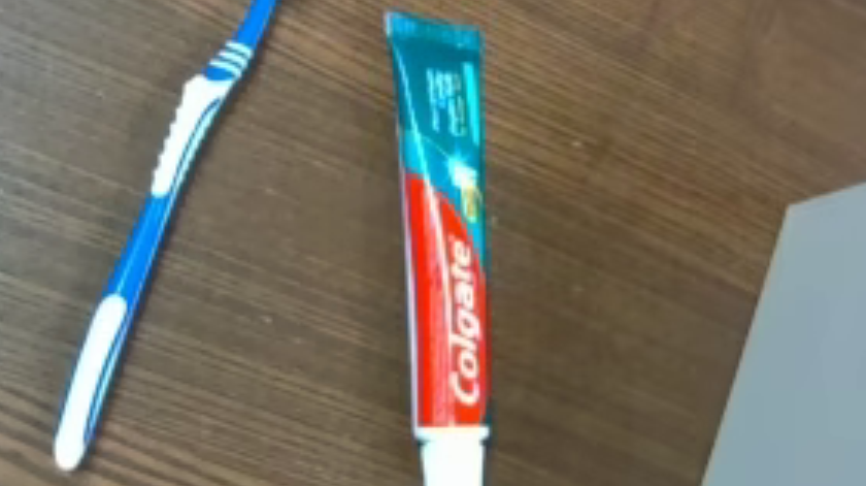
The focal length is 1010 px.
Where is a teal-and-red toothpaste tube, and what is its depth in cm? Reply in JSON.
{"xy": [434, 47], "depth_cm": 29.7}
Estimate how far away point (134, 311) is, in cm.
28.6
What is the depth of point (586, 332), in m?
0.31
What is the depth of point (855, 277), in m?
0.28
